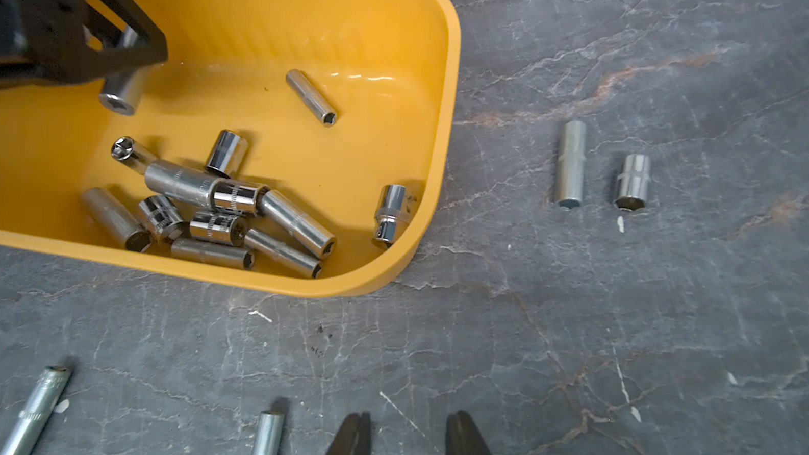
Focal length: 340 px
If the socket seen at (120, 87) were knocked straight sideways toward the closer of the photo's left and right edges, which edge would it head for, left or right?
left

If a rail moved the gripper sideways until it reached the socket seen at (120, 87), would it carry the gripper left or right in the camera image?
left

